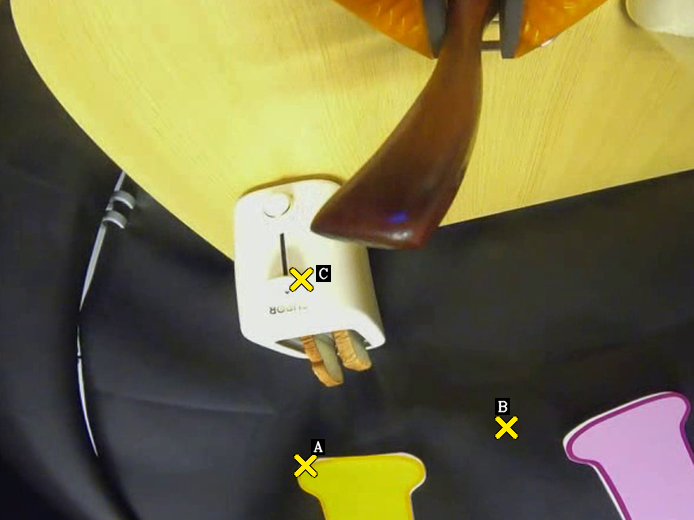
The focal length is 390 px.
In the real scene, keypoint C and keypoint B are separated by 27.6 cm, point to point.
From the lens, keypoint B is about 34.8 cm away.
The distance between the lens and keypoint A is 40.9 cm.
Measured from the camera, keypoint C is 31.8 cm away.
